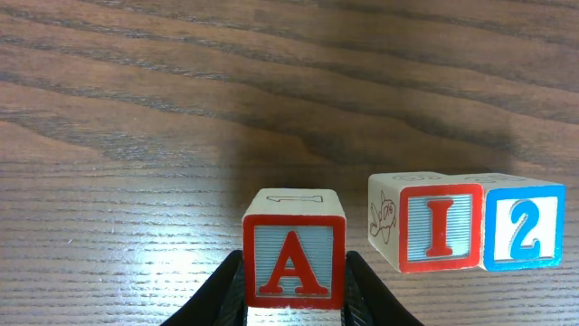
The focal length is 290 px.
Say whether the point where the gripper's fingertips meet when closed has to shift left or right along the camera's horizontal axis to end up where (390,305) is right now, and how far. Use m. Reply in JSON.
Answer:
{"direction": "right", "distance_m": 0.021}

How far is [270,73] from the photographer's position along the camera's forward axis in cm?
11.7

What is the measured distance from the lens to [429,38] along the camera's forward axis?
0.121 m

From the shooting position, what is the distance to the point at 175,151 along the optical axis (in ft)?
0.381

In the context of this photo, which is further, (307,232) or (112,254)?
(112,254)

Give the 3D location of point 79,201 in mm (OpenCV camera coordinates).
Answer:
(-84, 15, 115)

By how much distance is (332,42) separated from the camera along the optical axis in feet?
0.386

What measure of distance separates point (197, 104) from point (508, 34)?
0.134 metres

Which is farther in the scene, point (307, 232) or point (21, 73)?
point (21, 73)

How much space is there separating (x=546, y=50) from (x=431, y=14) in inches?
2.17

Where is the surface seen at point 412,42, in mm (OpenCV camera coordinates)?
(49, -50, 121)

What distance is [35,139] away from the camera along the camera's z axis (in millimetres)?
111

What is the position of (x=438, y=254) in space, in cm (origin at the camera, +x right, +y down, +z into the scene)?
(4.9, 3.1, 9.8)

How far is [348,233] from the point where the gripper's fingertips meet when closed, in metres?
0.040

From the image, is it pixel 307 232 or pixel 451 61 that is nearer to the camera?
pixel 307 232

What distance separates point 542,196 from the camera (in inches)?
3.91

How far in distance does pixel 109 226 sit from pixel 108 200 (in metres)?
0.011

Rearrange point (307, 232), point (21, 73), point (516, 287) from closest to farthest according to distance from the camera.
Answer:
point (307, 232), point (21, 73), point (516, 287)

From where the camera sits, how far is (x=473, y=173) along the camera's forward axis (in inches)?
5.08

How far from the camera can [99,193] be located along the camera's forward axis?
0.115 meters

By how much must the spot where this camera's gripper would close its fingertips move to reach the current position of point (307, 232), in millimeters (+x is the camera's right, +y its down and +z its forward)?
(5, -14, -13)

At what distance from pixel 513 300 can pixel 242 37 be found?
0.170 metres

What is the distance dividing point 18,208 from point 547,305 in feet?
0.775

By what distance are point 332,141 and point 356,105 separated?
18 mm

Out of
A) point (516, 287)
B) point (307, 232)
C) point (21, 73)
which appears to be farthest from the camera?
point (516, 287)

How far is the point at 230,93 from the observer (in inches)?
4.56

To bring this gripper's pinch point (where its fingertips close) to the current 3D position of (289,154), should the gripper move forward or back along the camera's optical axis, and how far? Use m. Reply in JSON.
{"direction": "forward", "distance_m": 0.025}
